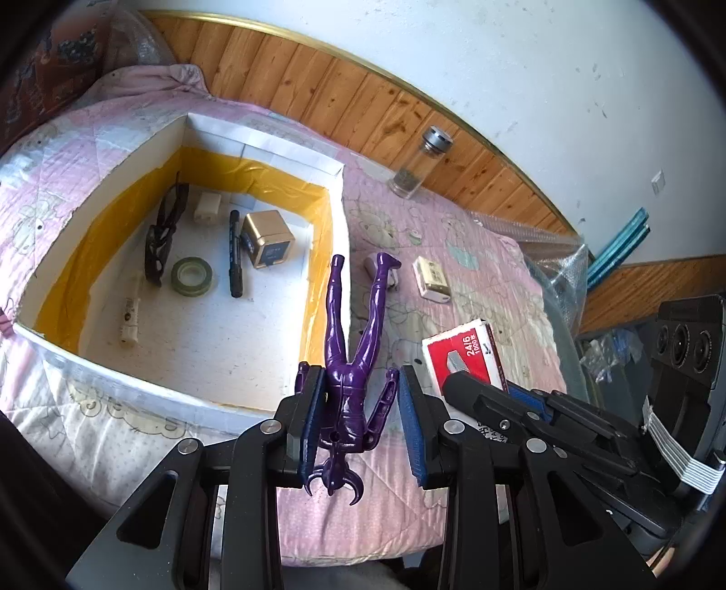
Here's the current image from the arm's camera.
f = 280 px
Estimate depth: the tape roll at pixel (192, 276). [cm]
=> 26.8 cm.
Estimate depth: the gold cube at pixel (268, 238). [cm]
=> 29.5 cm.
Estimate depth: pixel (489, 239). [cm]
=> 79.1 cm.
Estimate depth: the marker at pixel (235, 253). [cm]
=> 30.1 cm.
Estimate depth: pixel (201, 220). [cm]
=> 30.6 cm.
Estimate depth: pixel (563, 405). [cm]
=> 12.1 cm.
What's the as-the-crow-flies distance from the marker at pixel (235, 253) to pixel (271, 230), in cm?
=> 5.0 cm.
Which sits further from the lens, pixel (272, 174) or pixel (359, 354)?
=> Pixel (272, 174).
